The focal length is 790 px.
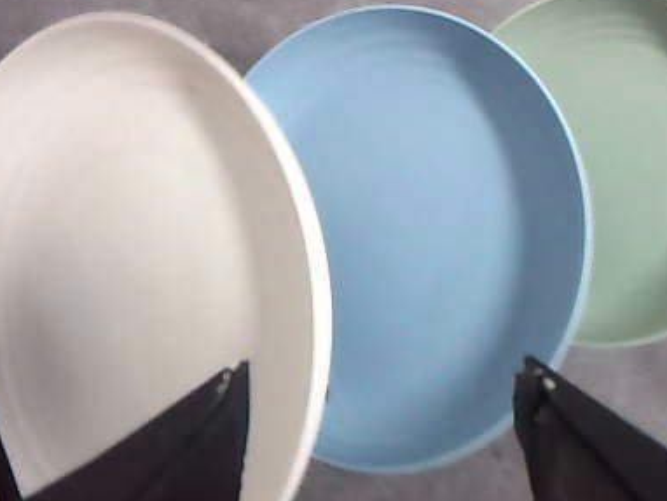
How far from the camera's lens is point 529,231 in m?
0.321

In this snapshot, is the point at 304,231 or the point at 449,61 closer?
the point at 304,231

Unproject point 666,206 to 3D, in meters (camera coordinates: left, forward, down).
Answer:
(-0.182, 0.423, -0.024)

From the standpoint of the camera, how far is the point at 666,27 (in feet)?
1.367

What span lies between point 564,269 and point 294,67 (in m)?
0.160

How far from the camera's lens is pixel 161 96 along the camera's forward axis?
11.07 inches

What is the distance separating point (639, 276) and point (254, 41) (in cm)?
29.0

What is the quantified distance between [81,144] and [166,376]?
93mm

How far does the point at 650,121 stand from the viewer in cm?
43.0

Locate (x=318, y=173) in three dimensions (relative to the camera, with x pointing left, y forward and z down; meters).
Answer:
(0.007, 0.385, -0.037)

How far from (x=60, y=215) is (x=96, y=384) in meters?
0.066

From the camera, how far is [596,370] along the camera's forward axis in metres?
0.487

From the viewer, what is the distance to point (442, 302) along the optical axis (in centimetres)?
34.5

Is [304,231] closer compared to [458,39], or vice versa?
[304,231]

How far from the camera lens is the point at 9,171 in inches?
12.42

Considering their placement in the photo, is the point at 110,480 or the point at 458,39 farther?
the point at 458,39

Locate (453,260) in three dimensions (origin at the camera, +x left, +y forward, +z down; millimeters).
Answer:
(-52, 344, 5)

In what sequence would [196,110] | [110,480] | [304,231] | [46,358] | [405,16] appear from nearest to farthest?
[110,480] < [304,231] < [196,110] < [46,358] < [405,16]

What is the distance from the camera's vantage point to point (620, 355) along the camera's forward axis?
1.648 feet

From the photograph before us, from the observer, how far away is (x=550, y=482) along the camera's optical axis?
0.115 metres

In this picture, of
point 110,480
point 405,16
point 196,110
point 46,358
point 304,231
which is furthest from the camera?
point 405,16

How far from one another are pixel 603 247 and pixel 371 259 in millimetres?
152

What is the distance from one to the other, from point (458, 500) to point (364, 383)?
93 mm
